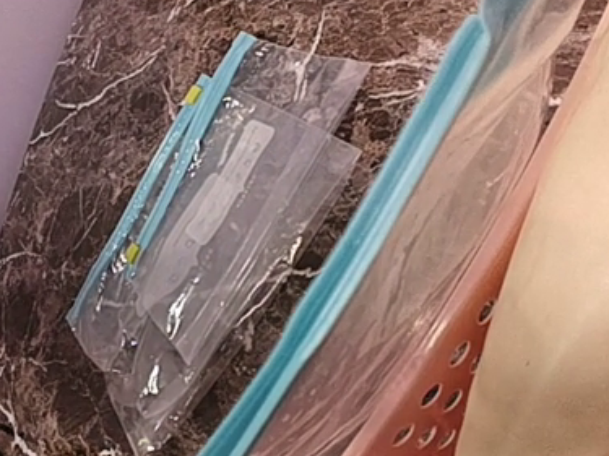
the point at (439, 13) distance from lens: 293mm
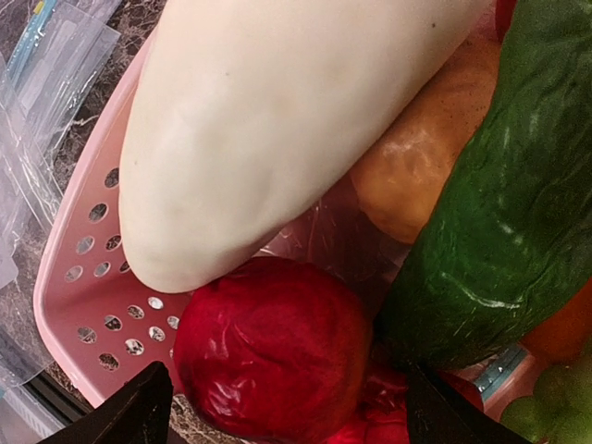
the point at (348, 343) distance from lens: 87mm
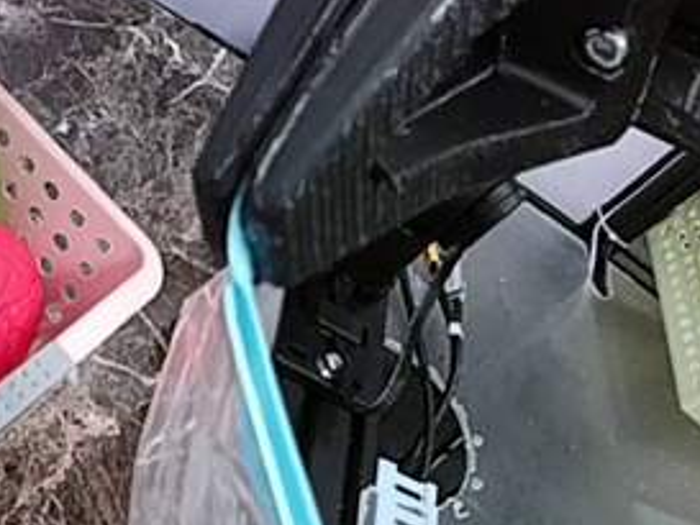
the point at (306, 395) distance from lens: 443mm
